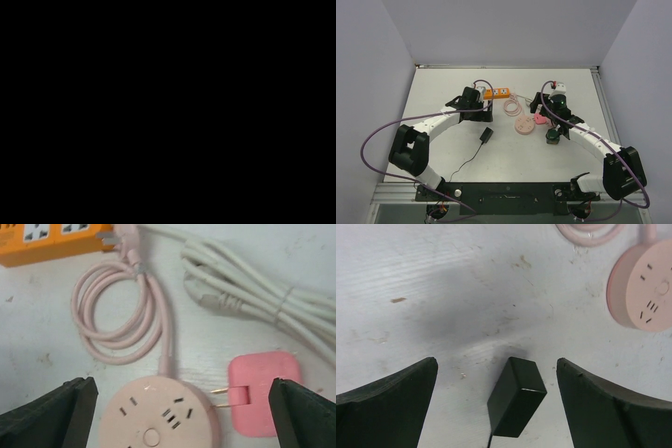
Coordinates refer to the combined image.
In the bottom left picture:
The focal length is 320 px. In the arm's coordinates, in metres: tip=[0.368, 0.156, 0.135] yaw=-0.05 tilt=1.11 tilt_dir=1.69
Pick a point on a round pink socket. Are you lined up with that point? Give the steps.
Round pink socket: pixel (162, 438)
Where the gripper would land, going straight down: (231, 396)
Offset right in the picture ≈ -0.055 m
Offset up in the picture ≈ -0.034 m
Picture right, in the arm's axes = (cos(yaw), sin(yaw)) = (cos(-0.05), sin(-0.05)) = (0.999, -0.050)
Picture up, in the arm's axes = (-sin(yaw), cos(yaw)) = (0.050, 0.999)
Move = offset right × picture right + offset up × picture up = -0.055 × (0.999, -0.050) + (-0.034) × (0.050, 0.999) = (-0.057, -0.031) m
New position = tip + move = (0.368, 0.156) + (-0.057, -0.031) = (0.311, 0.125) m
Distance to move = √((-0.057)² + (-0.031)²) = 0.065 m
Lined up (within 0.02 m)? 0.065 ≥ 0.02, so no
